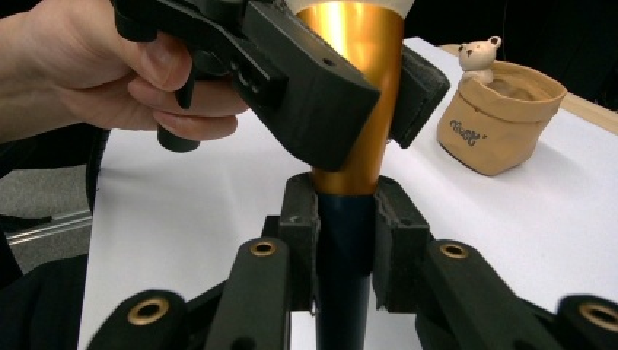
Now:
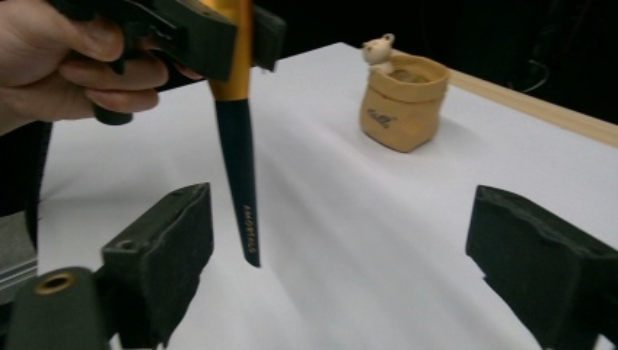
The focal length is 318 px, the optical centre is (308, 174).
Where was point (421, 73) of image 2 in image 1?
[524, 87]
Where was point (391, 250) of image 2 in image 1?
hidden
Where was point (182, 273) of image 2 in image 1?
on the gripper
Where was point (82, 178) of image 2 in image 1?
[141, 152]
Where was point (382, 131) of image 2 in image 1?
[465, 148]
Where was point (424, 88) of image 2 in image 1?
[530, 107]
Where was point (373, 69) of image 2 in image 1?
[469, 76]
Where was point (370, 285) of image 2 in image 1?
hidden
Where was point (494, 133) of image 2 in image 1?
[602, 168]
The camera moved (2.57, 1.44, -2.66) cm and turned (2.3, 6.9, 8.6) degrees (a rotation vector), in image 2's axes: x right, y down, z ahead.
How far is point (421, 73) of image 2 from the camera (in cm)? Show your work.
Same point in image 1: (524, 87)
Lens distortion: small
Without the rotation = (524, 87) rotated by (-2.3, -6.9, -8.6) degrees = (457, 80)
Disparity in x = 457 - 421 = 36 px
Pixels from centre = 457 - 308 = 149 px
Depth = (focal length * move right - pixels from centre * move ahead) / disparity = (318 * 2.57 - 149 * (-2.66)) / 36 = (817.26 - (-396.34)) / 36 = 1213.6 / 36 = 33.7 cm
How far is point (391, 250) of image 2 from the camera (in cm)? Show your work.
Same point in image 1: hidden, so can't triangulate
Depth ≈ 24.1 cm
